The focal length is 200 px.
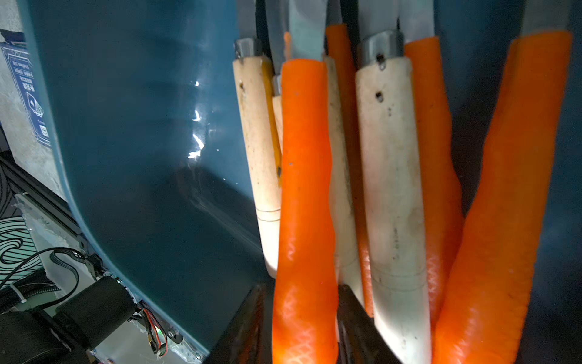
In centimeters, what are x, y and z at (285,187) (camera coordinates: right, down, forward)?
(-0.4, 0.2, 7.6)

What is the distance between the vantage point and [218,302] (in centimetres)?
12.6

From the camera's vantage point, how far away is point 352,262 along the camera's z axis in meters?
0.093

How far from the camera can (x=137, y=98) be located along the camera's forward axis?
11.5 cm

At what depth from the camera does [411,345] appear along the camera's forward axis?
0.288 feet

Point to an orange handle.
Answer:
(302,189)

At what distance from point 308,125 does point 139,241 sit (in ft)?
0.445

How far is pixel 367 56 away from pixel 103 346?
76.4 centimetres

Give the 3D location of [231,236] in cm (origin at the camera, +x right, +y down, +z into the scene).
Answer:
(-5.0, 4.1, 15.8)

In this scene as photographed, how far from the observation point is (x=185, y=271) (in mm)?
132

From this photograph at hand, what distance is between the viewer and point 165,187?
0.159 m

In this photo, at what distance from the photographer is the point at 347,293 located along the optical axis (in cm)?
8.6

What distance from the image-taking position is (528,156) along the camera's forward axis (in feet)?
0.228

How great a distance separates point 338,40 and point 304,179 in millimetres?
58

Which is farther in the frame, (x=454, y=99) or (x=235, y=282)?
(x=235, y=282)

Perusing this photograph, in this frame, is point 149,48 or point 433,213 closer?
point 433,213

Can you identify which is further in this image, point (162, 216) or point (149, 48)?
point (162, 216)

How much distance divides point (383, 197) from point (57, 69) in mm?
142
